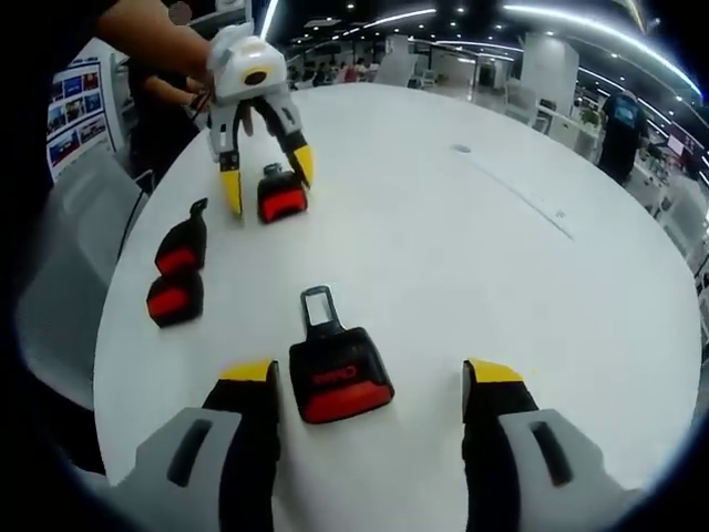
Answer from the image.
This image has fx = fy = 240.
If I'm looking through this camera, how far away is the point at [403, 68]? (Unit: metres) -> Approximately 1.075 metres
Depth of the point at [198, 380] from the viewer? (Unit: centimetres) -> Approximately 12.2 centimetres
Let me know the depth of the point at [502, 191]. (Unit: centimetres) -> Approximately 29.0 centimetres
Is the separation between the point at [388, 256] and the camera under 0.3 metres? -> Yes
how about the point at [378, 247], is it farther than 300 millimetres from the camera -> No
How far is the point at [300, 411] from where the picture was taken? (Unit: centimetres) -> Approximately 10.0 centimetres
